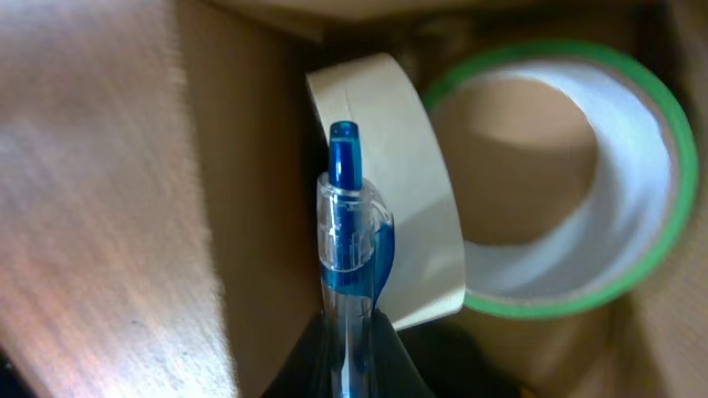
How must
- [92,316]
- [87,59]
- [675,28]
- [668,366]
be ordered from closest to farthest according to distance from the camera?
[675,28]
[668,366]
[87,59]
[92,316]

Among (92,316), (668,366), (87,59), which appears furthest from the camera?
(92,316)

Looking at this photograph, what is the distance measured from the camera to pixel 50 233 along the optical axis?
0.232 metres

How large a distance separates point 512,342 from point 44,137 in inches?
11.36

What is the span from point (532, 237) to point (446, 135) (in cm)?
6.2

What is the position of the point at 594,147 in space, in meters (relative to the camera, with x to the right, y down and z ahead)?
(0.104, -0.022, 0.151)

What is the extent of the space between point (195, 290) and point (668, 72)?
25.4 centimetres

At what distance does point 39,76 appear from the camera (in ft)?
0.667

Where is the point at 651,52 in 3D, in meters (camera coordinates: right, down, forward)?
(0.117, -0.057, 0.138)

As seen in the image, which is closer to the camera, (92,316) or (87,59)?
(87,59)

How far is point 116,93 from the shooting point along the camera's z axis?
0.639 feet

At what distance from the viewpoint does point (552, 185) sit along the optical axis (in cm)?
15.9

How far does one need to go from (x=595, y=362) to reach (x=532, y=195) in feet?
0.298

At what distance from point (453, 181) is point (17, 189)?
0.883 feet

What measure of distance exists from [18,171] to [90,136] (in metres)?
0.065

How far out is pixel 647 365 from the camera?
169 mm

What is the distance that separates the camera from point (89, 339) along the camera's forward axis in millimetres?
248

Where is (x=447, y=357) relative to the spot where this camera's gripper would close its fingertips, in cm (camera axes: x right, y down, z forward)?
(5.1, 5.0, 9.5)

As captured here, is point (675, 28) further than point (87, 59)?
No

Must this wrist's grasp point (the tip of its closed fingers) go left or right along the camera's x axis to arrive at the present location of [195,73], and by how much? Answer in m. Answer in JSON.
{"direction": "left", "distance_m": 0.078}

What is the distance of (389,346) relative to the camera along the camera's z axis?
72 mm

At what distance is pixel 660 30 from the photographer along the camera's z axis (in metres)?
0.136

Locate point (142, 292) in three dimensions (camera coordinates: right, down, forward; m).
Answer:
(-0.133, 0.060, 0.226)

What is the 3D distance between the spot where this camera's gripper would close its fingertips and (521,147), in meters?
0.114

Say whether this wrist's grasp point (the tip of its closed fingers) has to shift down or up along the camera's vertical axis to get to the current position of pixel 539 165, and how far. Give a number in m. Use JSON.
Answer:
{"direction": "up", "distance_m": 0.049}

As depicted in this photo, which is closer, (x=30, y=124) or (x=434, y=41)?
(x=434, y=41)

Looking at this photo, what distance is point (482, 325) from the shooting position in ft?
0.592
